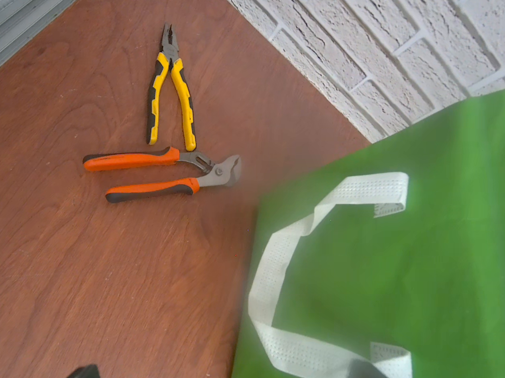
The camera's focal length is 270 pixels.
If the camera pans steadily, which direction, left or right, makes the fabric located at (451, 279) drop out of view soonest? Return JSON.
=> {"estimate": "left"}
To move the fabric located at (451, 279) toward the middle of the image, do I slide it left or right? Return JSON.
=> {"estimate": "left"}
